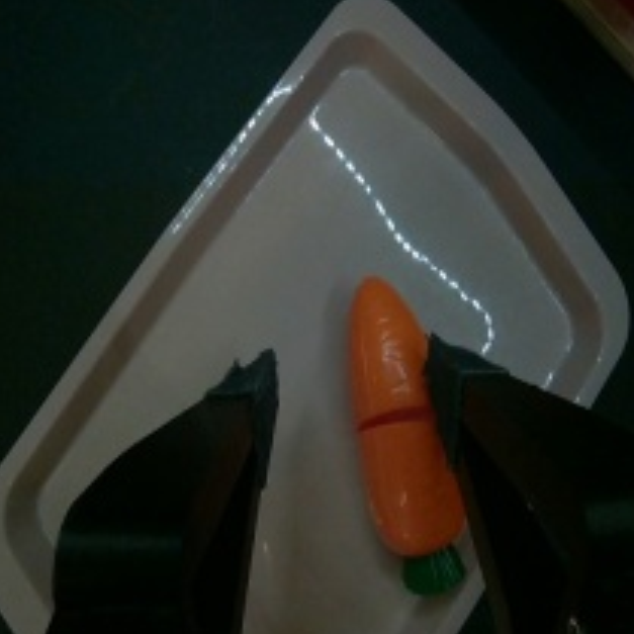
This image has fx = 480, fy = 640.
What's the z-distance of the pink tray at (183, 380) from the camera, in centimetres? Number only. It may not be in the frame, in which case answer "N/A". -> 17.3
